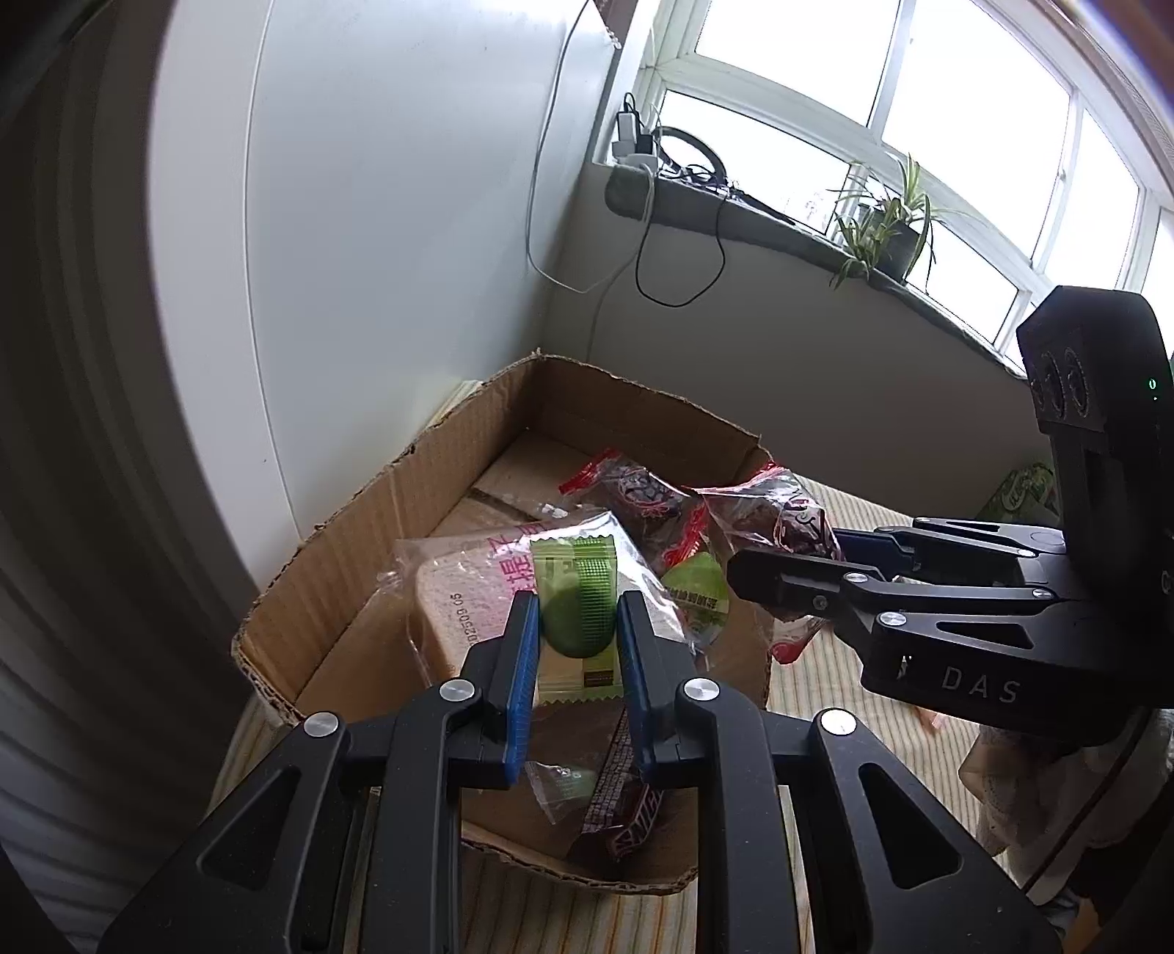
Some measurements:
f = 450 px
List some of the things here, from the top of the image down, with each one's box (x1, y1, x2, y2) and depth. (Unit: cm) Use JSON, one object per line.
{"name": "white power adapter", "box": [611, 111, 638, 162], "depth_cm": 57.8}
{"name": "potted green plant", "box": [830, 157, 939, 288], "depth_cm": 49.6}
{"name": "black cable", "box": [661, 164, 738, 197], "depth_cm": 100.8}
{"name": "cardboard box", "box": [233, 355, 769, 893], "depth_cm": 15.7}
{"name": "packaged bread", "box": [395, 509, 685, 682], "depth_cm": 16.2}

